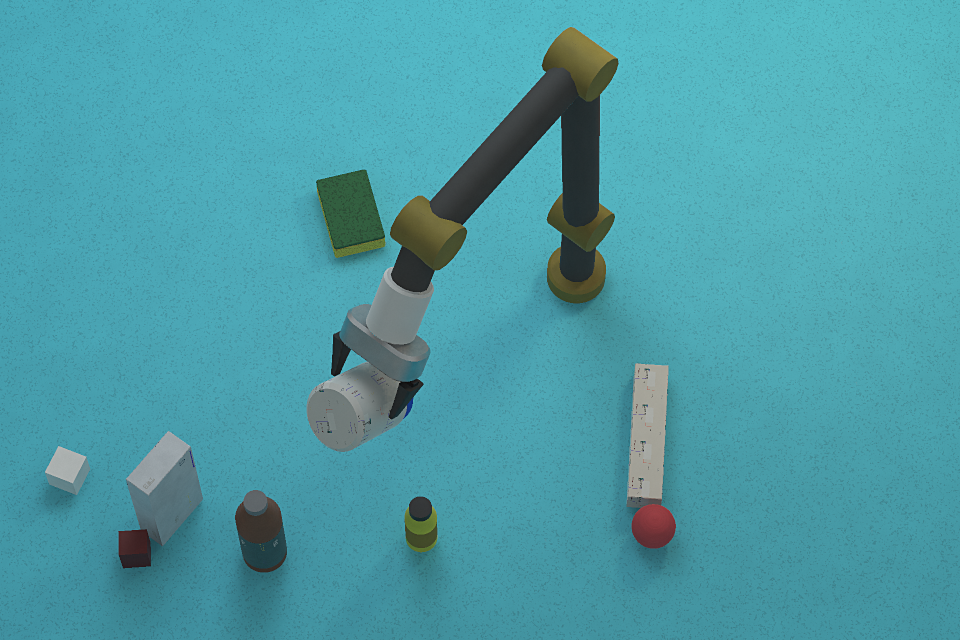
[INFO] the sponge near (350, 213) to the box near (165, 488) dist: 1.7 feet.
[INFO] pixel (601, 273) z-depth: 11.9 feet.
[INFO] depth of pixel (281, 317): 11.9 feet.
